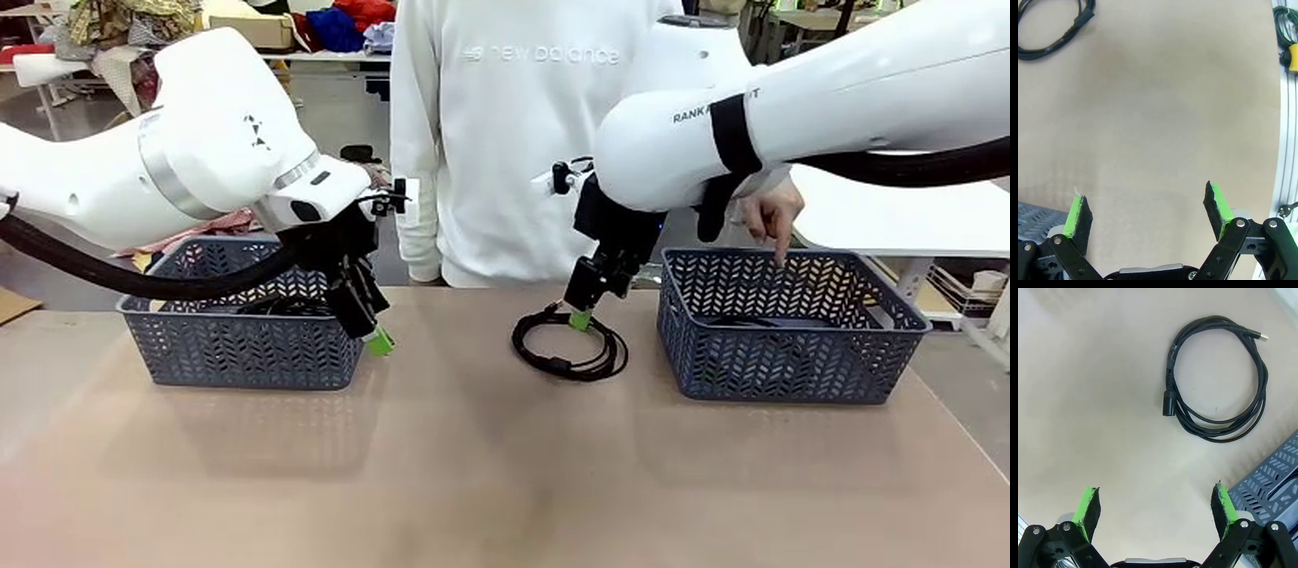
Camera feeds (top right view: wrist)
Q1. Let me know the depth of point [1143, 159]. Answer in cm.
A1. 30.7 cm

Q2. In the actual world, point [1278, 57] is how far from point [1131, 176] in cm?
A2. 34.0 cm

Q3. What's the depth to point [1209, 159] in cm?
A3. 31.6 cm

